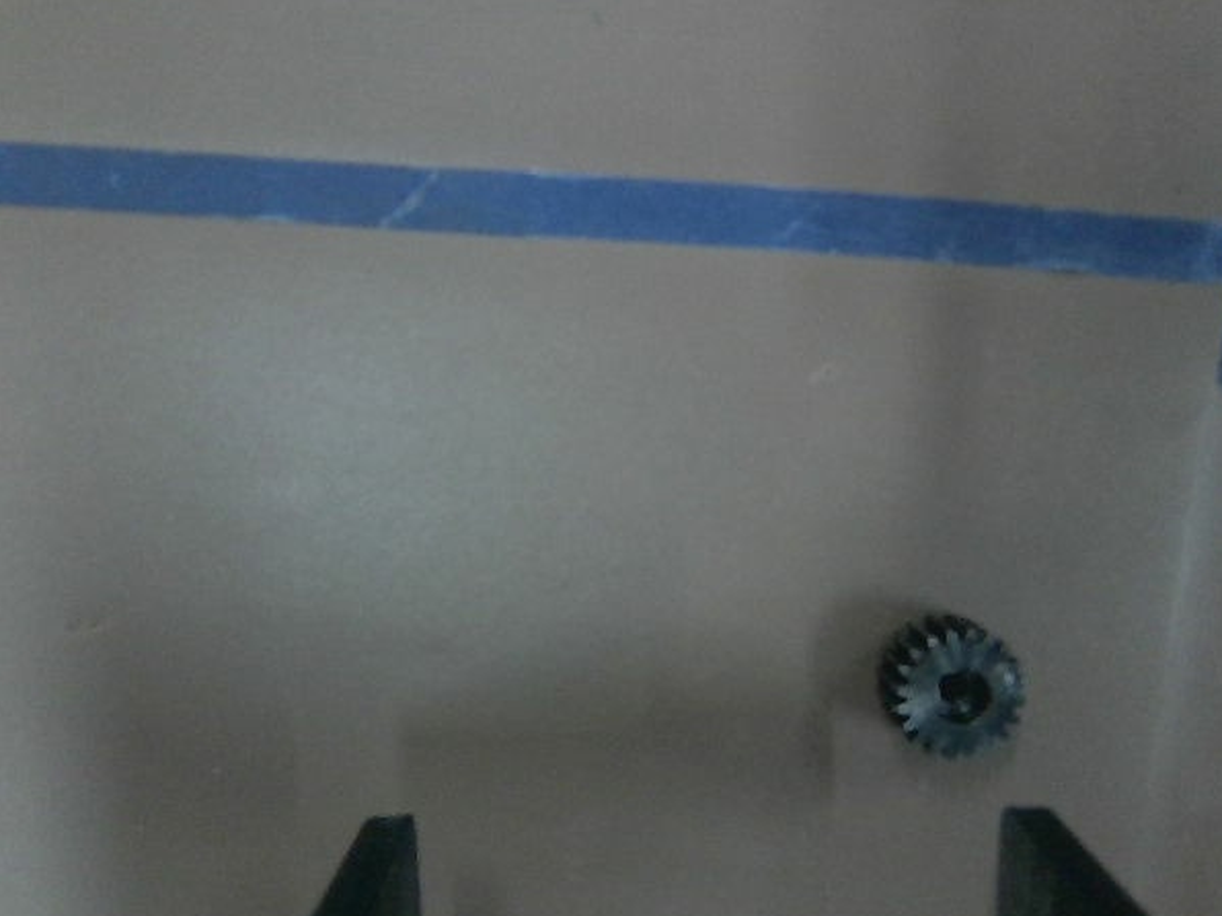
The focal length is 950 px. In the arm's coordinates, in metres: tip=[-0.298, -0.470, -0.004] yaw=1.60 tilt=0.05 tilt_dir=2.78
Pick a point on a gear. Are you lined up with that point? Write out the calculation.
Gear: at (947, 676)
Where the gripper would land: (698, 816)
Gap right in the picture ≈ 0.042 m
Gap up in the picture ≈ 0.026 m
Picture right, in the arm's axes = (cos(yaw), sin(yaw)) = (cos(1.60), sin(1.60)) = (-0.029, 1.000)
Picture up, in the arm's axes = (-sin(yaw), cos(yaw)) = (-1.000, -0.029)
Move = gap right × picture right + gap up × picture up = 0.042 × (-0.029, 1.000) + 0.026 × (-1.000, -0.029) = (-0.027, 0.041) m
Goal = tip + move = (-0.298, -0.470) + (-0.027, 0.041) = (-0.325, -0.429) m
Distance to move = √((-0.027)² + 0.041²) = 0.049 m
Lined up (within 0.02 m)? 0.049 ≥ 0.02, so no
